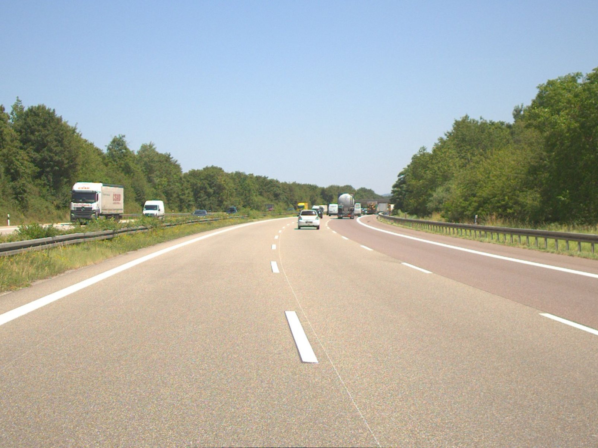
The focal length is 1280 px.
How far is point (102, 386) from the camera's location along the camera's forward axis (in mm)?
11064

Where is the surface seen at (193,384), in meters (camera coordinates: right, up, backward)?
(-0.93, -1.40, -11.26)

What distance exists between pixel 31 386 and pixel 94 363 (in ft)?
5.23

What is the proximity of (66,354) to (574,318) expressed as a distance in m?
8.72

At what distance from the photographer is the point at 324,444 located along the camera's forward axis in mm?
8450

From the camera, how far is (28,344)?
14297 mm

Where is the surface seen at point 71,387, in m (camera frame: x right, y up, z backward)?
(-1.95, -1.40, -11.00)

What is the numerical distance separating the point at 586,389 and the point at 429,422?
2.45 meters

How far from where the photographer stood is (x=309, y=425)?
30.1 ft

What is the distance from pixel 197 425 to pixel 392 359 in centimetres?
444

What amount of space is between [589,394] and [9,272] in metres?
17.6

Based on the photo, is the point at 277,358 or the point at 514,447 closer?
the point at 514,447

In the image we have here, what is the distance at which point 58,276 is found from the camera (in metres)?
28.4

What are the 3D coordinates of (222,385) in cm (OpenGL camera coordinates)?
(-68, -141, -1129)

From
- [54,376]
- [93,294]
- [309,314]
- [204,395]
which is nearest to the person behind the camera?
[204,395]

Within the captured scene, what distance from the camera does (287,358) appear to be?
43.4ft

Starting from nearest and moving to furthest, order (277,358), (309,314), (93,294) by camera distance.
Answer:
(277,358)
(309,314)
(93,294)

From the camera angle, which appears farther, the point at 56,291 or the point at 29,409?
the point at 56,291

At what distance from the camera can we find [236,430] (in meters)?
8.95

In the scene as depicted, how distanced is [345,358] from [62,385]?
11.1ft

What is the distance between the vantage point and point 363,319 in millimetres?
18252

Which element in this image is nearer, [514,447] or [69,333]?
[514,447]

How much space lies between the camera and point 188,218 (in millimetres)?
79736
